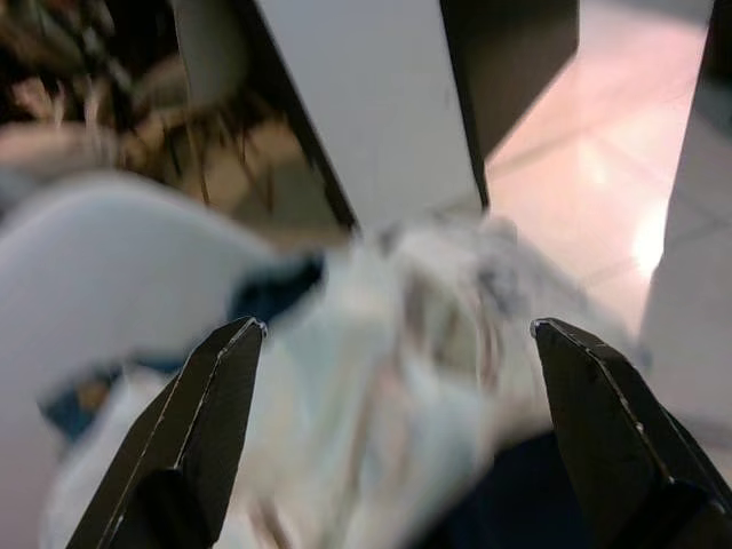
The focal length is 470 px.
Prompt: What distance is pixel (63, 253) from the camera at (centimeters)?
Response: Approximately 35.2 centimeters.

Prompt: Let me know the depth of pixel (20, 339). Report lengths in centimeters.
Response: Around 33.5 centimeters.

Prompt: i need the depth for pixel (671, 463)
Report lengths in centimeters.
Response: It's 6.8 centimeters away.

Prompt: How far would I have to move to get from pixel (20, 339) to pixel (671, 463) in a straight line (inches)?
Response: I get 15.7 inches.

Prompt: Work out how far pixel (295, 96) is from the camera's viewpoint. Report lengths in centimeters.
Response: That's 98.2 centimeters.

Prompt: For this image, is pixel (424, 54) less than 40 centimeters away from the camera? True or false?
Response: false

